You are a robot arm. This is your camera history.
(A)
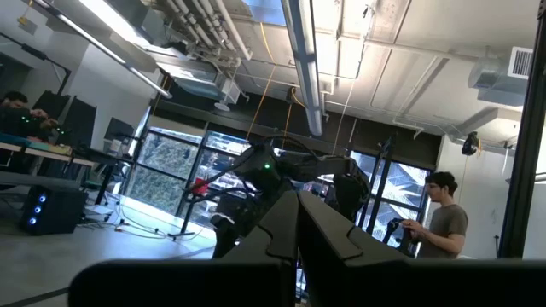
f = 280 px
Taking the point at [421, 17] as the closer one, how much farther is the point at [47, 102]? The point at [47, 102] is 72 cm farther back.
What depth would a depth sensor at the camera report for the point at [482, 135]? That's 410 cm.
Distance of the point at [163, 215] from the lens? Approximately 498 cm.
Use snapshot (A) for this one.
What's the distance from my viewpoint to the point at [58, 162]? 324 cm from the camera.
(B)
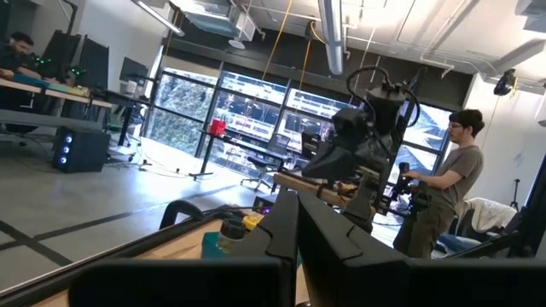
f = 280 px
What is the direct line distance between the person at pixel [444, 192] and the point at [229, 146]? Straight line: 361 cm.
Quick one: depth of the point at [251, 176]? The depth is 484 cm.
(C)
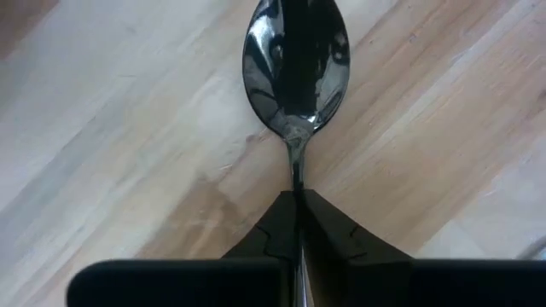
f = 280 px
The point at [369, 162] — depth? The depth is 11 cm.
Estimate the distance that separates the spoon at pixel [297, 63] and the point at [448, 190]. Approximately 8 cm.
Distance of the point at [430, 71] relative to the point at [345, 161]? It's about 5 cm.
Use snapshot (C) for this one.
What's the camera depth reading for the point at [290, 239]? Somewhere near 7 cm.
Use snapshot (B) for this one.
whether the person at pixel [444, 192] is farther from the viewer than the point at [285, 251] yes
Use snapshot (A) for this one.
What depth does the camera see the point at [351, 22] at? It's 296 cm away.
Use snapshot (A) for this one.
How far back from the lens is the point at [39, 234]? About 289 cm.
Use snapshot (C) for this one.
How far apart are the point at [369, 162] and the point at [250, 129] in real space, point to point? Somewhere around 5 cm.
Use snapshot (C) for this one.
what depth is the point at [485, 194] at Close to 11 cm.
